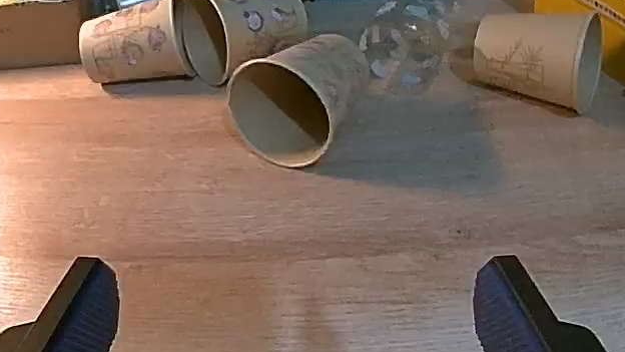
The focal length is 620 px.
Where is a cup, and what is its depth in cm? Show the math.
Position in the image: (290, 101)
Edges: (256, 152), (328, 34)
Apparent size = sqrt((328 - 256)^2 + (152 - 34)^2) = 138 px
Physical size: about 9.4 cm
Depth = focal length * physical size / apparent size = 620 * 9.4 / 138 = 42.2 cm
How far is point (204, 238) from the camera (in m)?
0.349
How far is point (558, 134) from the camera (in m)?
0.402
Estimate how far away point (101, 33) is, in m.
0.479
